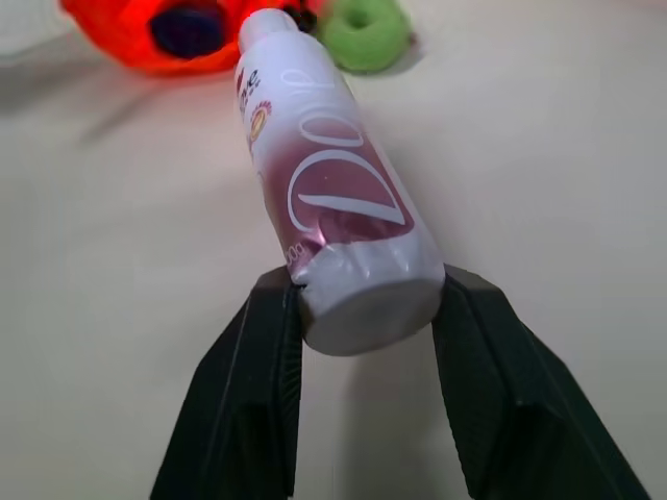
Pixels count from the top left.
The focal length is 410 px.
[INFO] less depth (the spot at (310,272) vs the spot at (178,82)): The spot at (310,272)
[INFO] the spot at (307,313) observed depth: 8 cm
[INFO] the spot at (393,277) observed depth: 8 cm
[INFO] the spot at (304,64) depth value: 13 cm
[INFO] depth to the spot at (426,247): 8 cm
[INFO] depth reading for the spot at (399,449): 9 cm
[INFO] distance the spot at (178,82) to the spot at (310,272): 20 cm
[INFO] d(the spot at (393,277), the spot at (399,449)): 4 cm
